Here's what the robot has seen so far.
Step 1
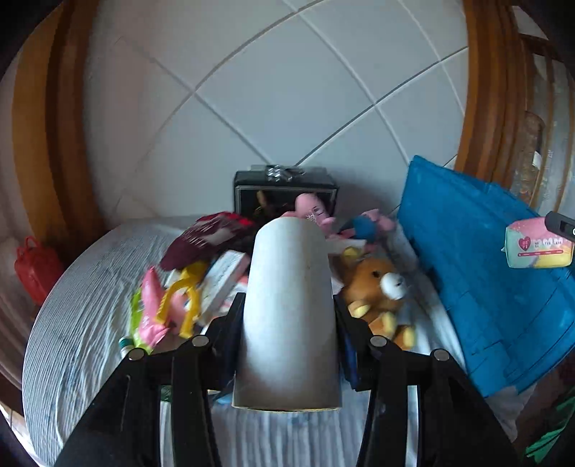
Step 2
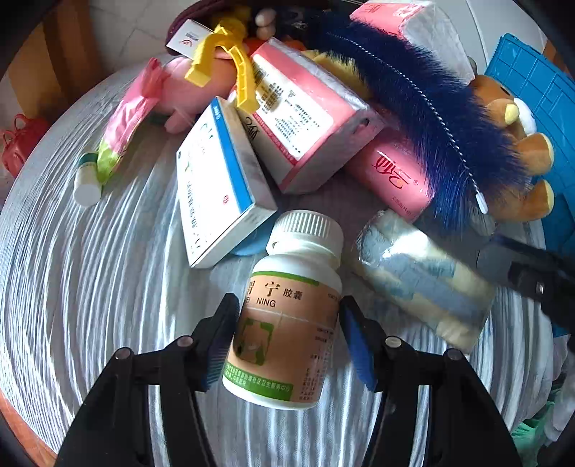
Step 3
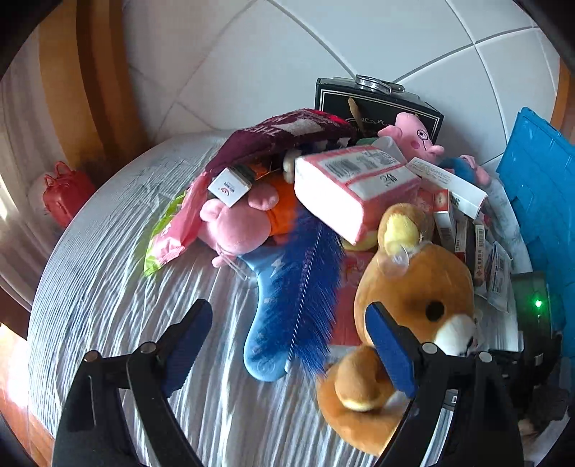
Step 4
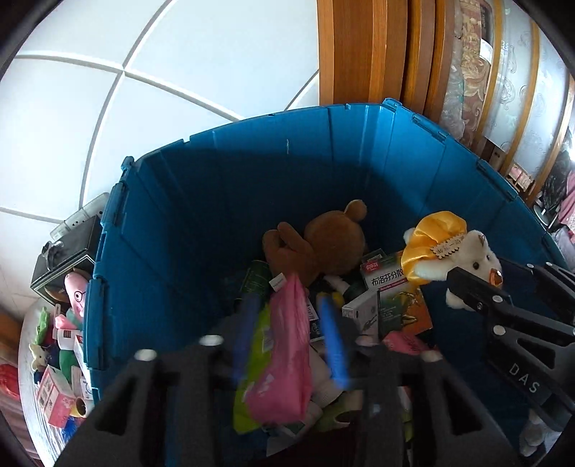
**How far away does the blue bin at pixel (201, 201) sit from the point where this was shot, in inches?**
11.7

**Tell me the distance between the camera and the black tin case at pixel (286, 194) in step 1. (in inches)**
21.5

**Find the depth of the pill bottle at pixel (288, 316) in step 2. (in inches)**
3.7

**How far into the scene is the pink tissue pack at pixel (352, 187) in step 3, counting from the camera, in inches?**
6.8

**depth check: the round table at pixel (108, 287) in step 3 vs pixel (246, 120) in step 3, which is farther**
pixel (246, 120) in step 3

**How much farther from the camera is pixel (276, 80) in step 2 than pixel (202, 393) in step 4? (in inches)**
2.8

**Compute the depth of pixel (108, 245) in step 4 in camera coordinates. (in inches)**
5.0

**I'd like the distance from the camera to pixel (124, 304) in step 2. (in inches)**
4.9

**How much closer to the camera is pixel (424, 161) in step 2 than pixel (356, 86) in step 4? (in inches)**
11.3

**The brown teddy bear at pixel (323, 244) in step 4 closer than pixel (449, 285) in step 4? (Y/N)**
N

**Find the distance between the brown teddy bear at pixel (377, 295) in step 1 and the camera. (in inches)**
12.1

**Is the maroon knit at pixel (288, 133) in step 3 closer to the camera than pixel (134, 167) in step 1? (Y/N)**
Y

